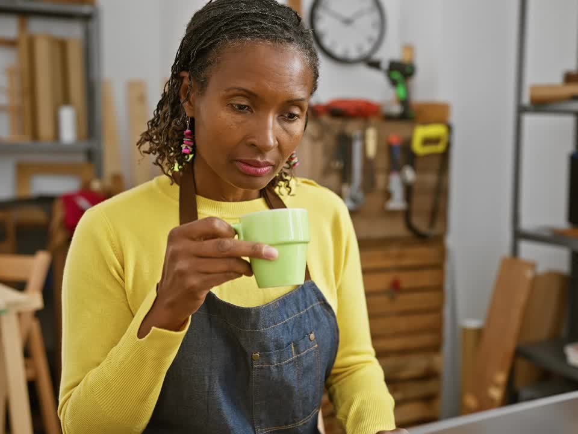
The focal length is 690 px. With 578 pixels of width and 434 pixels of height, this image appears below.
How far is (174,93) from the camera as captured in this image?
1.09 metres

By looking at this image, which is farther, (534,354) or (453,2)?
(453,2)

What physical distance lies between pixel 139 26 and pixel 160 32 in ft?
0.37

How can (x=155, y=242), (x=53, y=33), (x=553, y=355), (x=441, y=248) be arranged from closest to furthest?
(x=155, y=242)
(x=553, y=355)
(x=441, y=248)
(x=53, y=33)

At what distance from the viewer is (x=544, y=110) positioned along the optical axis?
257cm

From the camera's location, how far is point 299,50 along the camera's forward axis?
973 mm

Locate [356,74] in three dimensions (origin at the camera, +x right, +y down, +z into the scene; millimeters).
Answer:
(329, -691, 3350)

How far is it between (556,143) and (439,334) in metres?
0.98

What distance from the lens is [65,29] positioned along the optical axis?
3.72 metres

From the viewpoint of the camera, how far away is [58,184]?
3774mm

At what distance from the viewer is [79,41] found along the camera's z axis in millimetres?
3636

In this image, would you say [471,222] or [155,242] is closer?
[155,242]

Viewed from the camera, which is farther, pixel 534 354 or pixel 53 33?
pixel 53 33

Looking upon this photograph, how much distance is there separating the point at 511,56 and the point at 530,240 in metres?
1.01

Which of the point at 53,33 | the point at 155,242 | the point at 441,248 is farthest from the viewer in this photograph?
the point at 53,33

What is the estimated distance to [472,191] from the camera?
336 centimetres

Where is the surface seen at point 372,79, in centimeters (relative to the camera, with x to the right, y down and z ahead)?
(41, -67, 337)

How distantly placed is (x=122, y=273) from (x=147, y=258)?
0.04 meters

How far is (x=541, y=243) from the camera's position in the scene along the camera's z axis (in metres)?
3.01

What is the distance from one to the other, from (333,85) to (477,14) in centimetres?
77

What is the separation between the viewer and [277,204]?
1183 millimetres

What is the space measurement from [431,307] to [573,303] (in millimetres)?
592

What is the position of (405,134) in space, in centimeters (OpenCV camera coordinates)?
(50, -36, 298)
